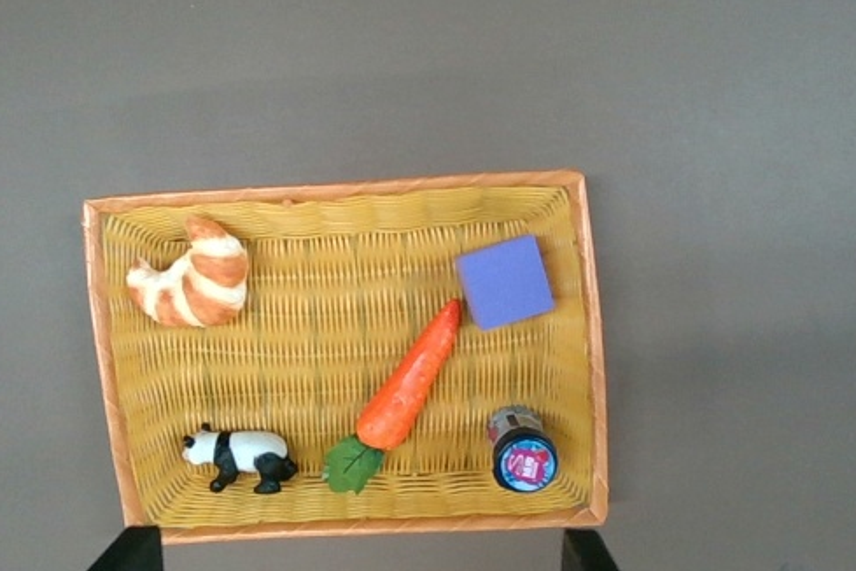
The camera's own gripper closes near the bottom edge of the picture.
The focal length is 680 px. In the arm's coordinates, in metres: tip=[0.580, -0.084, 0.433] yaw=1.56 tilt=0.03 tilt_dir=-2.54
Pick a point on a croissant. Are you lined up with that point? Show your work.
Croissant: at (202, 288)
Spot straight below the gripper: (402, 356)
Offset right in the picture ≈ -0.161 m
Offset up in the picture ≈ 0.061 m
Picture right, in the arm's axes = (cos(yaw), sin(yaw)) = (cos(1.56), sin(1.56)) = (0.011, 1.000)
Picture up, in the arm's axes = (-sin(yaw), cos(yaw)) = (-1.000, 0.011)
Move = offset right · picture right + offset up · picture up = -0.161 · (0.011, 1.000) + 0.061 · (-1.000, 0.011) = (-0.063, -0.160) m
Target = tip + move = (0.580, -0.084) + (-0.063, -0.160) = (0.517, -0.244) m
Length of the move = √((-0.063)² + (-0.160)²) = 0.172 m
Lined up (within 0.02 m)? 0.172 ≥ 0.02, so no
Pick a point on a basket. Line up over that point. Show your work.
Basket: at (350, 256)
Spot straight below the gripper: (402, 356)
Offset right in the picture ≈ -0.044 m
Offset up in the picture ≈ 0.086 m
Picture right, in the arm's axes = (cos(yaw), sin(yaw)) = (cos(1.56), sin(1.56)) = (0.011, 1.000)
Picture up, in the arm's axes = (-sin(yaw), cos(yaw)) = (-1.000, 0.011)
Move = offset right · picture right + offset up · picture up = -0.044 · (0.011, 1.000) + 0.086 · (-1.000, 0.011) = (-0.086, -0.043) m
Target = tip + move = (0.580, -0.084) + (-0.086, -0.043) = (0.494, -0.127) m
Length of the move = √((-0.086)² + (-0.043)²) = 0.096 m
Lined up before moving (within 0.02 m)? 0.096 ≥ 0.02, so no
